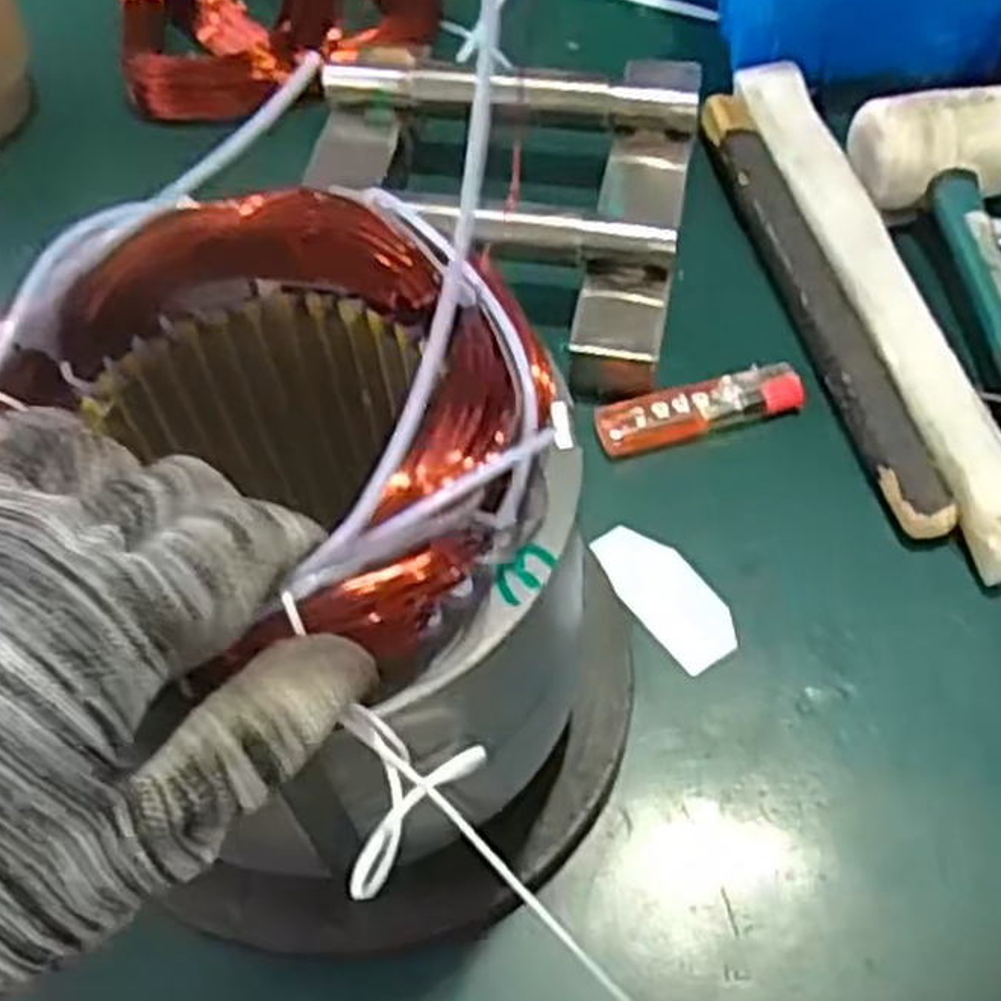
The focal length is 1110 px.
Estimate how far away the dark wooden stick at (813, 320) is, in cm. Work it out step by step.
Edges: (707, 99), (939, 541)
Actual size ≈ 22.1 cm
Apparent size = √((939 - 707)² + (541 - 99)²) = 499 px
Depth = focal length × actual size / apparent size = 1110 × 22.1 / 499 = 49.2 cm
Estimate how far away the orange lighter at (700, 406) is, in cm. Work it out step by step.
Edges: (596, 437), (802, 382)
Actual size ≈ 8.9 cm
Apparent size = √((802 - 596)² + (437 - 382)²) = 213 px
Depth = focal length × actual size / apparent size = 1110 × 8.9 / 213 = 46.4 cm
